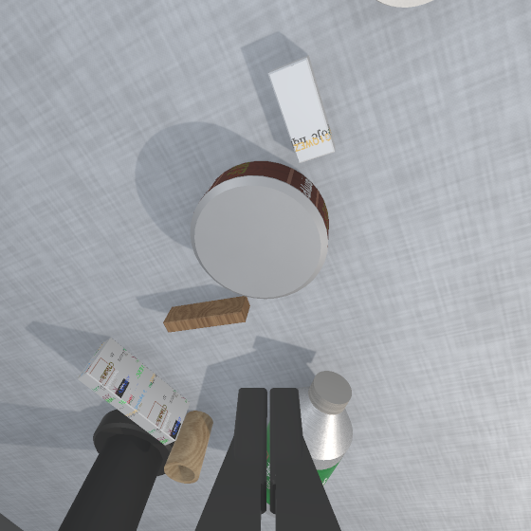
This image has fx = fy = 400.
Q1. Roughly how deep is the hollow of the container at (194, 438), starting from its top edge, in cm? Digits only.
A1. 4.9

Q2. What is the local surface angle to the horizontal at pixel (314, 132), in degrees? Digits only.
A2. 0

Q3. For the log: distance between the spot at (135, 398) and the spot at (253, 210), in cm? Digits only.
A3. 21.1

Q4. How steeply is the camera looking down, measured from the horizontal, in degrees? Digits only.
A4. 56

